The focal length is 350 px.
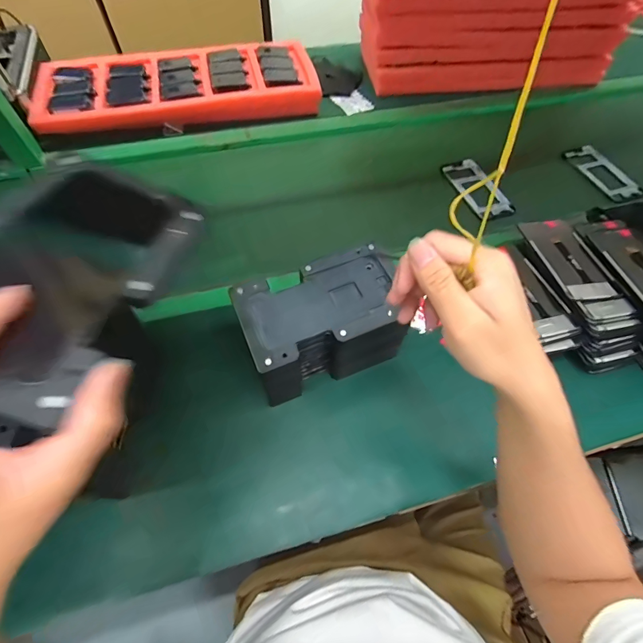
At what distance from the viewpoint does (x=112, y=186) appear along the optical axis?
0.864 ft

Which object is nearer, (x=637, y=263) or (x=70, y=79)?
(x=637, y=263)

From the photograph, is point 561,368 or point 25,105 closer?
point 561,368

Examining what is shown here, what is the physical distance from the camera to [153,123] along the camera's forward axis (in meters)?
0.71

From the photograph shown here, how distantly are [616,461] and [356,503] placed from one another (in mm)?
1068

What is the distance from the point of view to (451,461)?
405mm

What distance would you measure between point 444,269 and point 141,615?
119.7cm

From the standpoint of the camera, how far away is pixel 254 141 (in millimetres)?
751

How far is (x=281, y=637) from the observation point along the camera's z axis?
293mm

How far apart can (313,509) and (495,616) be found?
331 millimetres

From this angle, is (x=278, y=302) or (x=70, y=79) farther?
(x=70, y=79)

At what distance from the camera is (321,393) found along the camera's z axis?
1.531 feet

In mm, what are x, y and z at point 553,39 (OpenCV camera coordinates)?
(589, -714, 894)

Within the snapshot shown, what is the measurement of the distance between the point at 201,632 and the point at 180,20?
7.016 feet

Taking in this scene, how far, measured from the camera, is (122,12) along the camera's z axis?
4.436 ft

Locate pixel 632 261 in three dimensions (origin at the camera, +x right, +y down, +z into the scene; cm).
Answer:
(40.1, -7.7, 45.5)

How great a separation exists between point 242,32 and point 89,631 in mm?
2108

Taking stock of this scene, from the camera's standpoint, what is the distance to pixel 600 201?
0.68 metres

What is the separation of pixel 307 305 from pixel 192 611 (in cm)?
106.3

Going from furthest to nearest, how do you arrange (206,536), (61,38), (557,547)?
(61,38), (206,536), (557,547)

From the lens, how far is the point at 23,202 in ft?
0.75

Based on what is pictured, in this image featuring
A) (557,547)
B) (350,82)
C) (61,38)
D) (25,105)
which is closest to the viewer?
(557,547)

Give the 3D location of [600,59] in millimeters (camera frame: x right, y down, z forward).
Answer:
(649, -609, 820)
